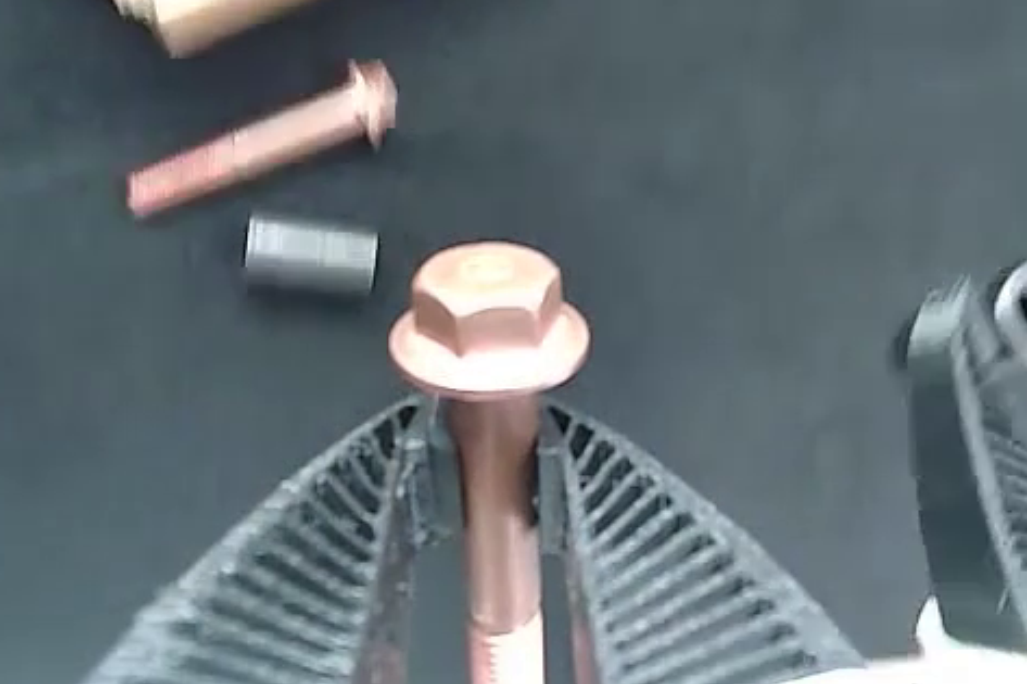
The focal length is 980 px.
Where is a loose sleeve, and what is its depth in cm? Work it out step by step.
Location: (313, 257)
Endpoints: (244, 248), (377, 263)
Size in pixels = √((377 − 244)² + (263 − 248)²) = 134 px
Real size ≈ 3.7 cm
Depth = focal length × real size / size in pixels = 980 × 3.7 / 134 = 27.1 cm
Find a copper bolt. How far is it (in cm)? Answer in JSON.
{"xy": [487, 520], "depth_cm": 13.0}
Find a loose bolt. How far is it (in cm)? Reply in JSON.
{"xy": [259, 148], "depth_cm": 28.2}
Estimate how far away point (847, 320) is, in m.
0.32
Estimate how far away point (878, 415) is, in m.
0.32
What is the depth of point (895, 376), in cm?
31.9
